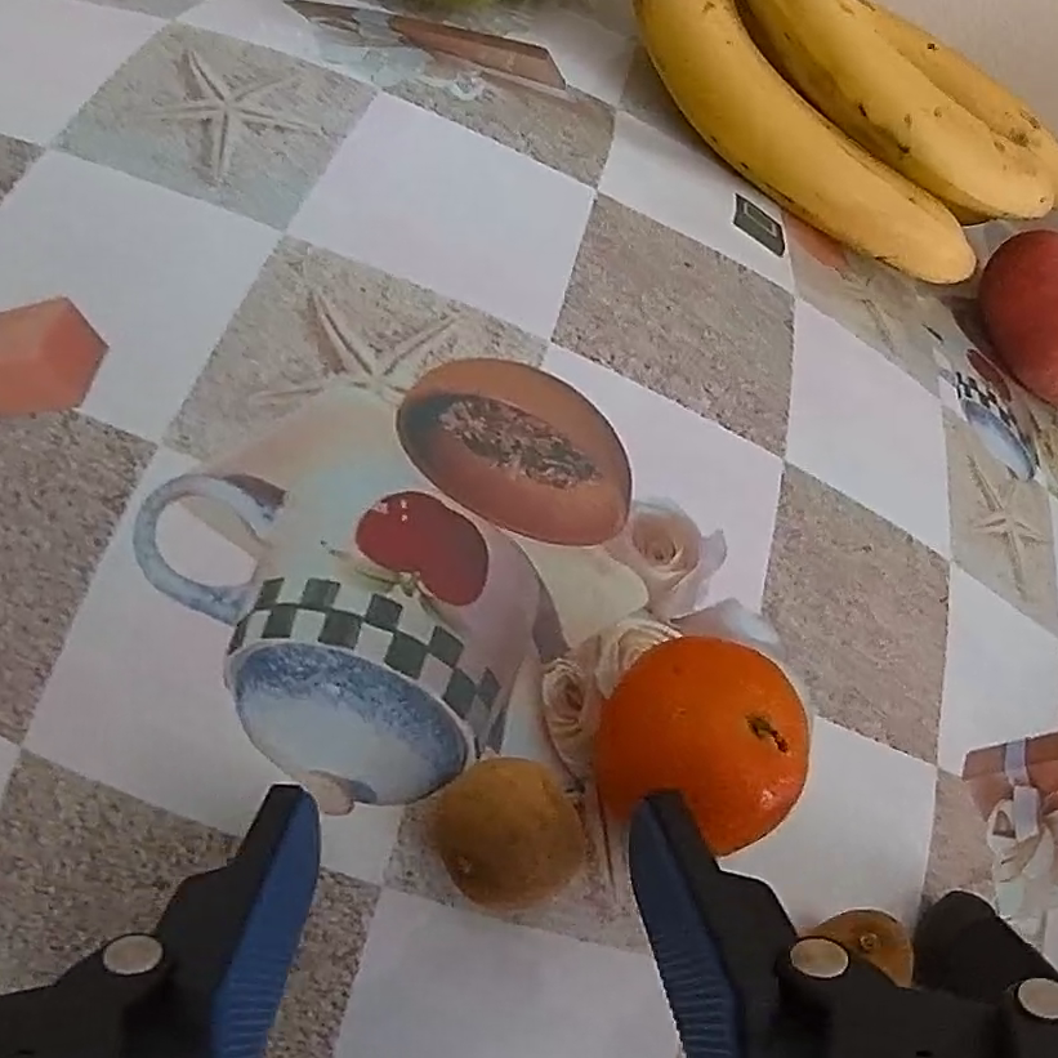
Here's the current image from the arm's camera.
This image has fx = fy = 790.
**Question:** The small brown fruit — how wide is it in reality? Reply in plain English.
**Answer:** Approximately 2.3 cm.

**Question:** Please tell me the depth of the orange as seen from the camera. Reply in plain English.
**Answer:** 12.3 cm from the camera.

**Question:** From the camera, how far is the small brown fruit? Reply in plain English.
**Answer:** Approximately 11.8 cm.

